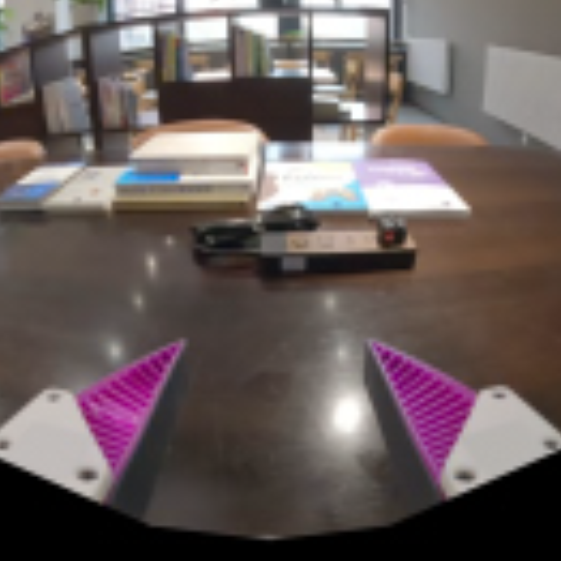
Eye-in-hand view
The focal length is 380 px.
the depth at the spot at (x=203, y=169)?
Answer:
2.2 ft
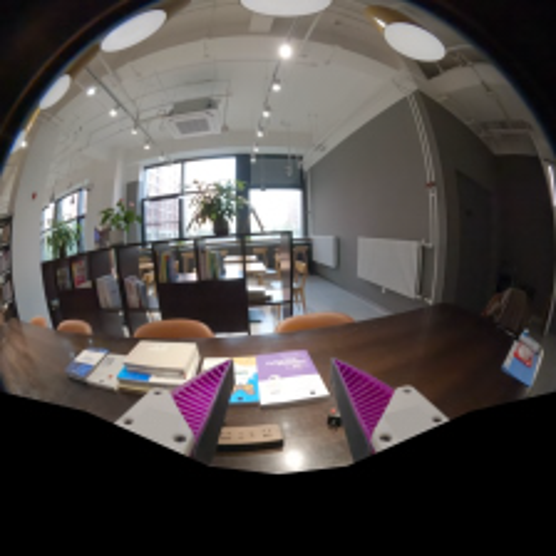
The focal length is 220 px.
the depth at the spot at (x=385, y=157)?
Answer:
8.7 ft
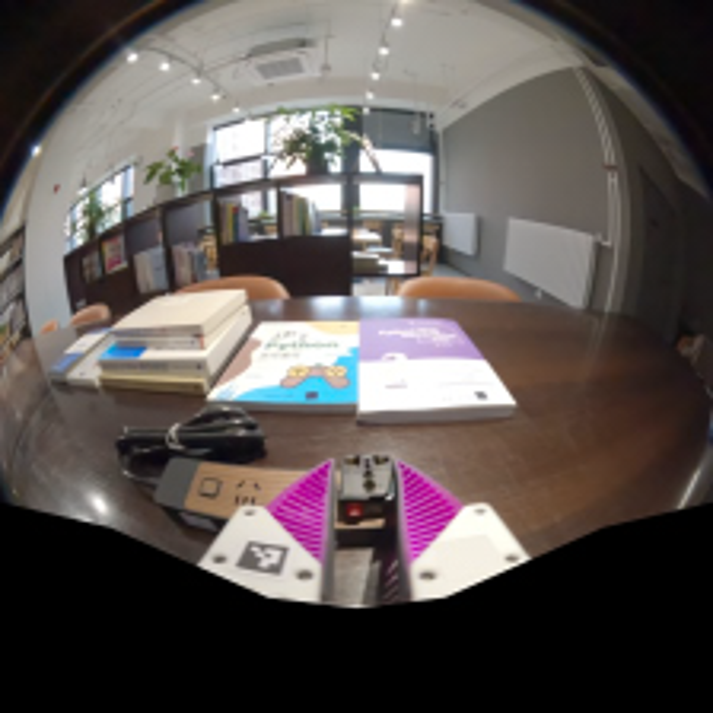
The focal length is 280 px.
the depth at the spot at (x=307, y=125)?
Answer:
3.8 ft
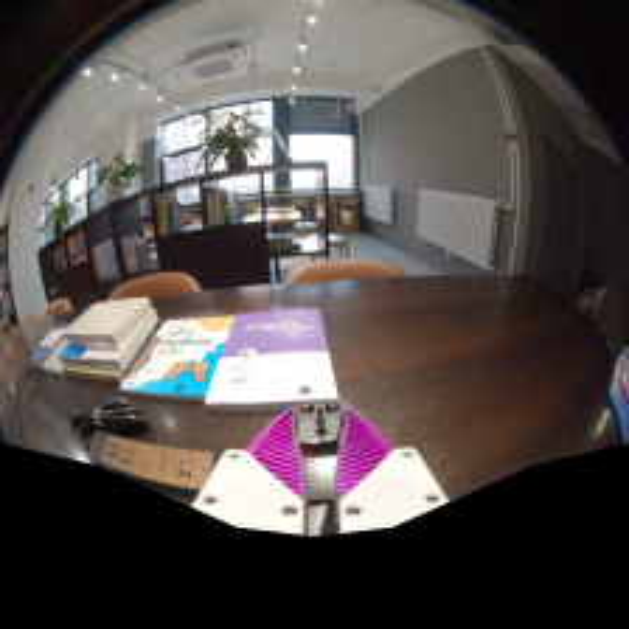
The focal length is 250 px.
the depth at the spot at (x=464, y=212)?
Answer:
7.1 ft
